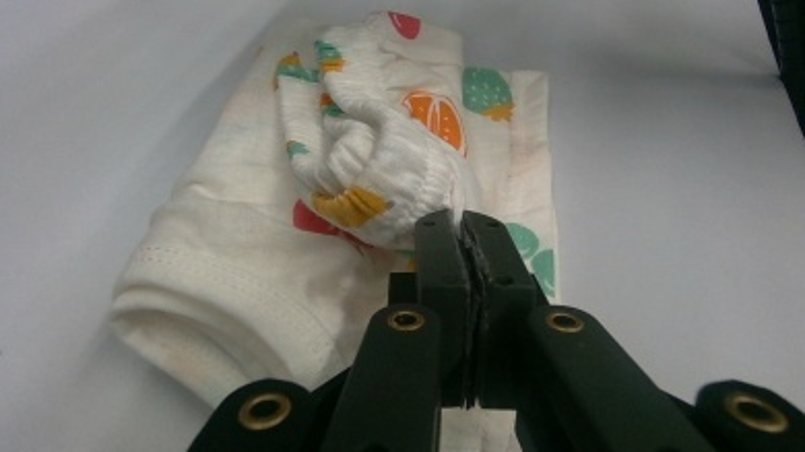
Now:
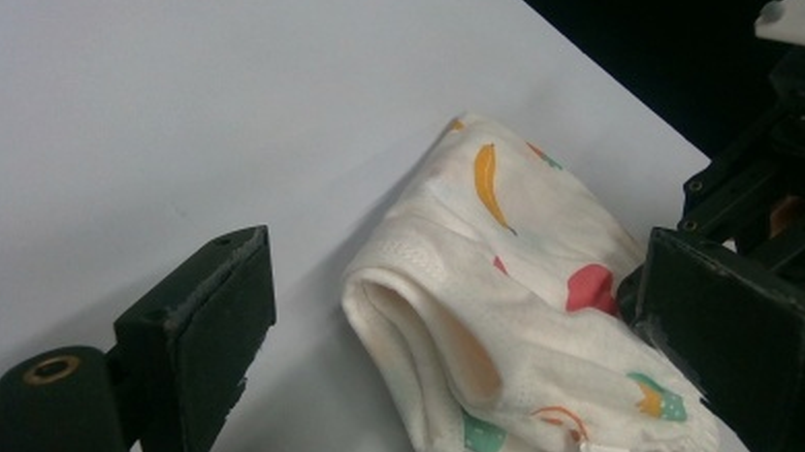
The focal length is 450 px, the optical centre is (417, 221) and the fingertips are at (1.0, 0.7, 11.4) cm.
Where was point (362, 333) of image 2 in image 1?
[161, 363]
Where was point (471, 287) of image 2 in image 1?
[249, 265]
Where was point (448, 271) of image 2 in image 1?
[215, 254]
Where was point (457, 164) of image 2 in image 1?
[245, 95]
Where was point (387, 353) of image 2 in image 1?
[195, 374]
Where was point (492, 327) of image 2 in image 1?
[275, 308]
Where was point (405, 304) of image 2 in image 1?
[176, 315]
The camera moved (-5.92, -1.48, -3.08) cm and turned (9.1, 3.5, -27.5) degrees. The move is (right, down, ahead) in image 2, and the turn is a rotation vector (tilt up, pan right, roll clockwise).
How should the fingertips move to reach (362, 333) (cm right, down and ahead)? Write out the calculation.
Same point in image 1: (161, 363)
Lens distortion: small
Without the rotation = (161, 363) rotated by (-9.1, -3.5, 27.5) degrees = (54, 294)
Shift in x = 54 − 362 = -308 px
Pixels from centre = 54 − 417 = -363 px
Depth = (focal length × move right − pixels from centre × move ahead) ÷ shift = (450 × (-5.92) − (-363) × (-3.08)) ÷ (-308) = (-2664 − 1118.04) ÷ (-308) = -3782.04 ÷ (-308) = 12.3 cm
Right of the camera = (x − centre x) × depth ÷ focal length = (362 − 417) × 12.3 ÷ 450 = -1.5 cm
Down from the camera = (y − centre y) × depth ÷ focal length = (333 − 221) × 12.3 ÷ 450 = 3.1 cm
From the fingertips = (right, down, depth) − fingertips = (-1.5, 3.1, 12.3) − (1.0, 0.7, 11.4) = (-2.5, 2.4, 0.9) cm
Would closing now pinch that exact spot? no
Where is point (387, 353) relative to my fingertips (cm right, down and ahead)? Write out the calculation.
Same point in image 1: (195, 374)
Lens distortion: small
Without the rotation = (195, 374) rotated by (-9.1, -3.5, 27.5) degrees = (80, 322)
Shift in x = 80 − 387 = -307 px
Pixels from centre = 80 − 417 = -337 px
Depth = (focal length × move right − pixels from centre × move ahead) ÷ shift = (450 × (-5.92) − (-337) × (-3.08)) ÷ (-307) = (-2664 − 1037.96) ÷ (-307) = -3701.96 ÷ (-307) = 12.1 cm
Right of the camera = (x − centre x) × depth ÷ focal length = (387 − 417) × 12.1 ÷ 450 = -0.8 cm
Down from the camera = (y − centre y) × depth ÷ focal length = (353 − 221) × 12.1 ÷ 450 = 3.5 cm
From the fingertips = (right, down, depth) − fingertips = (-0.8, 3.5, 12.1) − (1.0, 0.7, 11.4) = (-1.8, 2.8, 0.7) cm
Would closing now pinch that exact spot? no
